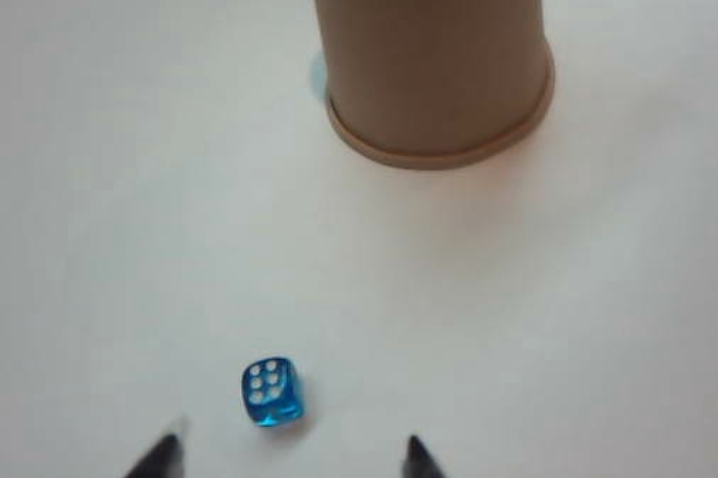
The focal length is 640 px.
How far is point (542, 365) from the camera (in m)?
0.147
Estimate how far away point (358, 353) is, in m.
0.157
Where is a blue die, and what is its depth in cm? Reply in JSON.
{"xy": [273, 389], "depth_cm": 14.4}
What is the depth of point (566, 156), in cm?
18.1
